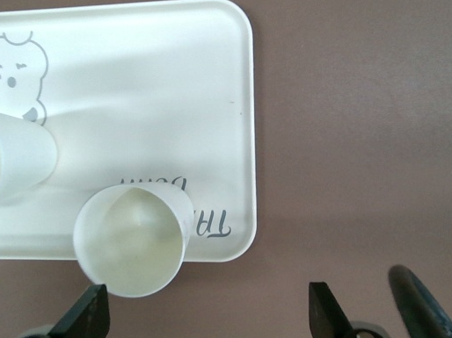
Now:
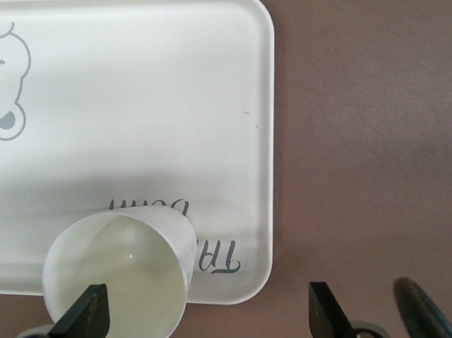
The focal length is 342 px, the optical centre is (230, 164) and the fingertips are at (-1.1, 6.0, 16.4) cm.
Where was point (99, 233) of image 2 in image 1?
[115, 203]
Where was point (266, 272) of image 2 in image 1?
[251, 236]
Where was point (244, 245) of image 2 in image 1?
[232, 214]
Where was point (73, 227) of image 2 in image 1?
[94, 199]
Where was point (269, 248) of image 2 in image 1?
[253, 216]
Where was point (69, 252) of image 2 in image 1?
[93, 220]
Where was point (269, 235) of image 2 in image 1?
[253, 205]
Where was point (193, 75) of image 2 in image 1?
[185, 72]
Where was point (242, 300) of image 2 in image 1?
[230, 258]
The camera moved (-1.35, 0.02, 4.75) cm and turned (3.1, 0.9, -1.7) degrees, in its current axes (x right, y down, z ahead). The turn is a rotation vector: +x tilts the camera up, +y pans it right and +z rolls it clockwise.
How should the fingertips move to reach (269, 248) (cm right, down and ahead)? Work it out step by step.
Match in image 1: (253, 216)
Lens distortion: small
Corrected for the turn = (253, 216) rotated by (-3.1, -0.9, 1.7) degrees = (246, 236)
Disparity in x = 246 − 269 = -23 px
Pixels from centre = 246 − 230 = 16 px
Depth = (focal length × move right − pixels from centre × move ahead) / disparity = (342 × (-1.35) − 16 × 4.75) / (-23) = (-461.7 − 76) / (-23) = -537.7 / (-23) = 23.4 cm
Right of the camera = (x − centre x) × depth / focal length = (269 − 230) × 23.4 / 342 = 2.7 cm
Down from the camera = (y − centre y) × depth / focal length = (248 − 164) × 23.4 / 342 = 5.7 cm
Offset = (right, down, depth) − fingertips = (2.7, 5.7, 23.4) − (-1.1, 6.0, 16.4) = (3.8, -0.3, 7.0) cm
Between the fingers? no
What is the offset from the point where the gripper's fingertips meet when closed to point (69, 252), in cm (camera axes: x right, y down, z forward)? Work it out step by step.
Match in image 1: (93, 220)
Lens distortion: small
Corrected for the turn = (93, 220) rotated by (-3.1, -0.9, 1.7) degrees = (83, 235)
Disparity in y = 235 − 252 = -17 px
Pixels from centre = 235 − 164 = 71 px
Depth = (focal length × move down − pixels from centre × move ahead) / disparity = (342 × 0.02 − 71 × 4.75) / (-17) = (6.84 − 337.25) / (-17) = -330.41 / (-17) = 19.4 cm
Right of the camera = (x − centre x) × depth / focal length = (69 − 230) × 19.4 / 342 = -9.1 cm
Down from the camera = (y − centre y) × depth / focal length = (252 − 164) × 19.4 / 342 = 5.0 cm
Offset = (right, down, depth) − fingertips = (-9.1, 5.0, 19.4) − (-1.1, 6.0, 16.4) = (-8.0, -1.0, 3.0) cm
Between the fingers? no
